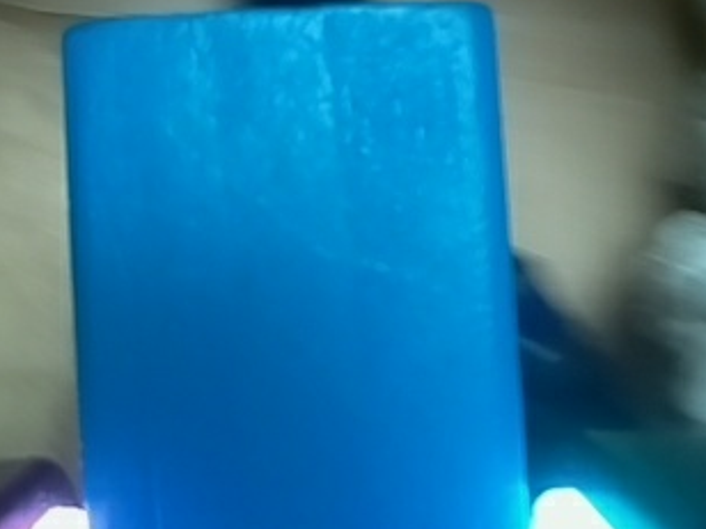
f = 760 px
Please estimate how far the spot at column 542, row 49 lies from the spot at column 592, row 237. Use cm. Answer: Approx. 3.2 cm
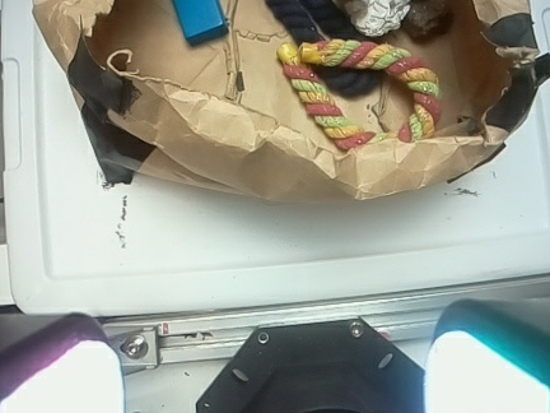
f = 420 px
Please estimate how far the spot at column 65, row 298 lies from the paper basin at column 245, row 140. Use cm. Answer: Approx. 20.3 cm
